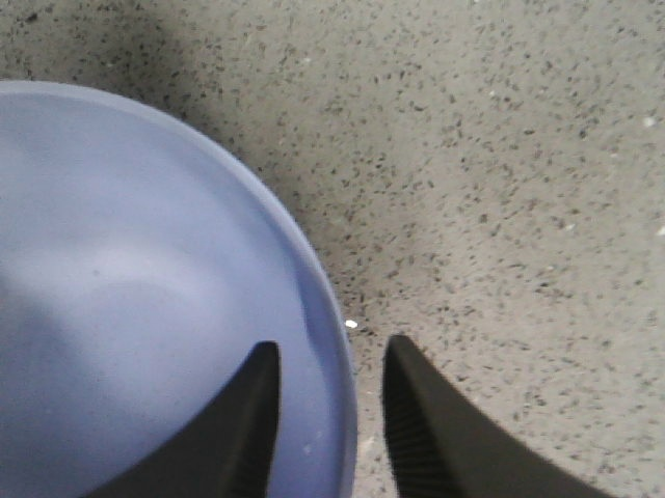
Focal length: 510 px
The light blue bowl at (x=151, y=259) lies roughly 8.7 cm from the fingertips.
